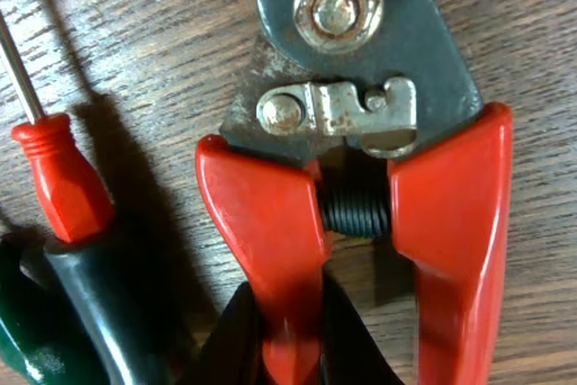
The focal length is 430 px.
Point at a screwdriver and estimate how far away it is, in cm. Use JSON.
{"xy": [39, 339], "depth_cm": 9.8}
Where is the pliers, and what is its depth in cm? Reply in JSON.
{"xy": [356, 84], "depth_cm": 6.3}
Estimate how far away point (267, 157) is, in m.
0.071
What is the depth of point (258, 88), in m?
0.066
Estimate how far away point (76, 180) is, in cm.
7.5
